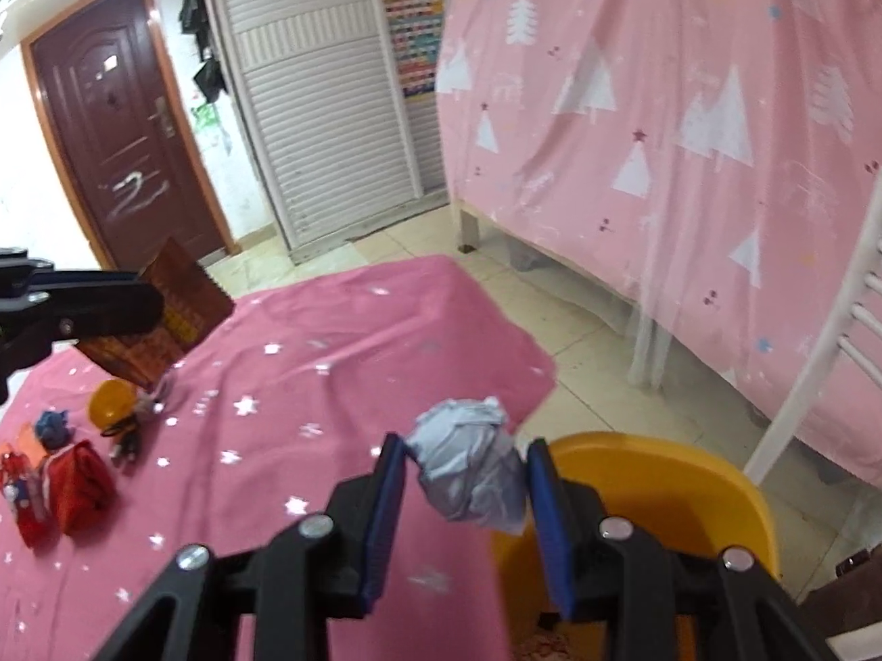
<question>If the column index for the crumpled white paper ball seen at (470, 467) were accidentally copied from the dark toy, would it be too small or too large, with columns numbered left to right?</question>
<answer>Too small.</answer>
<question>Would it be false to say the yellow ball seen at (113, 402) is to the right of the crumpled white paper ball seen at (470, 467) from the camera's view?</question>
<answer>Yes.</answer>
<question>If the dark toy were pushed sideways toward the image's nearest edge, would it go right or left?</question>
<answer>Left.</answer>
